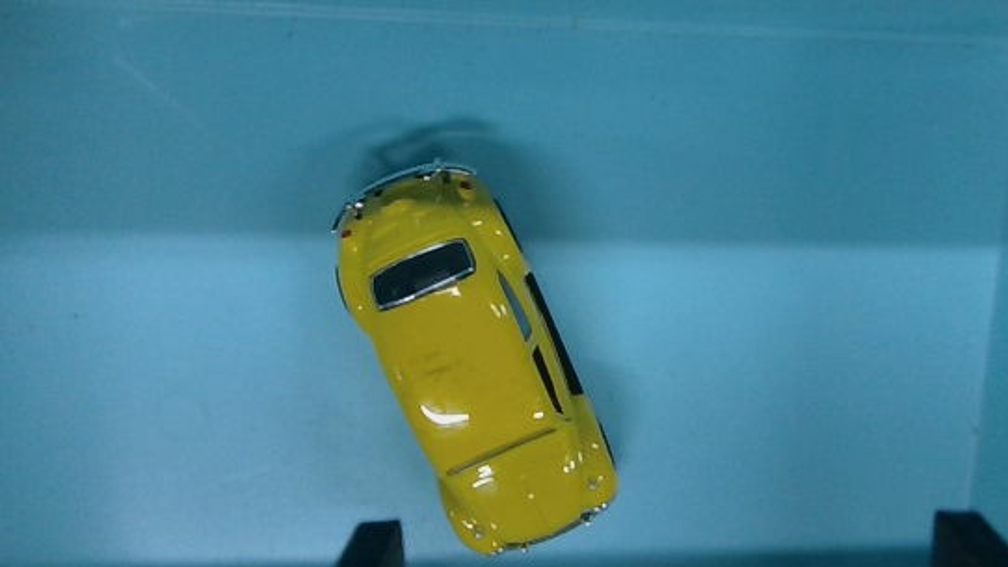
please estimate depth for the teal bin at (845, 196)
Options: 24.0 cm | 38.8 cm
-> 24.0 cm
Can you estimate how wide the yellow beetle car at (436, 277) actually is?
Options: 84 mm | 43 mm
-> 43 mm
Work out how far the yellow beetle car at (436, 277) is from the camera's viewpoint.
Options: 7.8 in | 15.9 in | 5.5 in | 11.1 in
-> 7.8 in
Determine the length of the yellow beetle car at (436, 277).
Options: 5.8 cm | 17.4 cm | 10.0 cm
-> 10.0 cm
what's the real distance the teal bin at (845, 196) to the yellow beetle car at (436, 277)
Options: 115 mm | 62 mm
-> 115 mm
